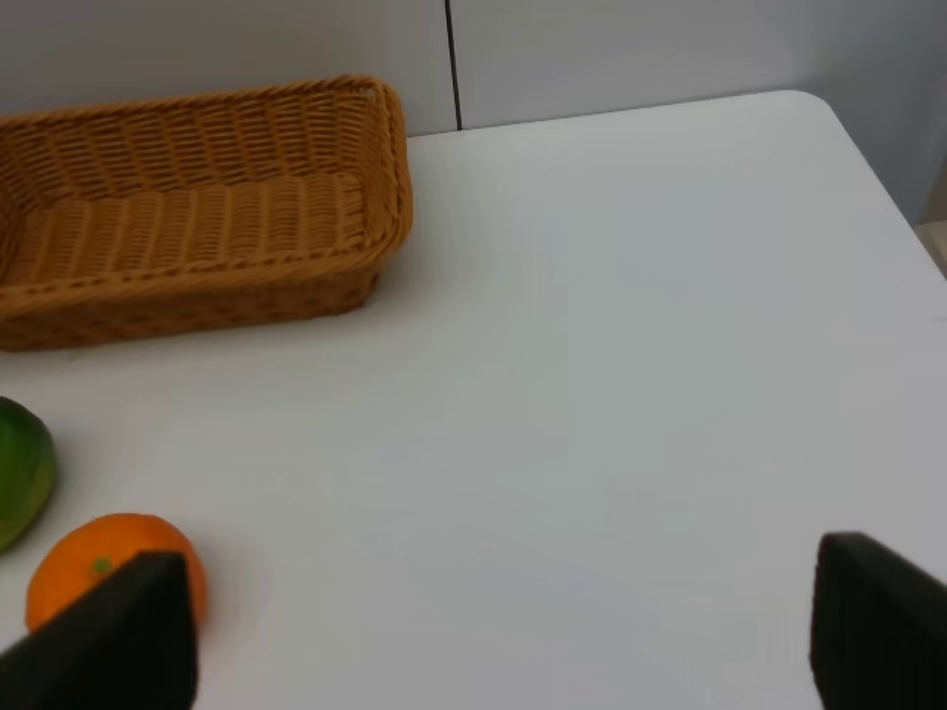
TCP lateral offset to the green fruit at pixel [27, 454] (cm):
20.7 to the left
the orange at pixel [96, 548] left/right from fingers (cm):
15.2 to the left
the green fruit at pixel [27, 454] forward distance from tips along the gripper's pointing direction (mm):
288
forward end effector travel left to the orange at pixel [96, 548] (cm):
22.1
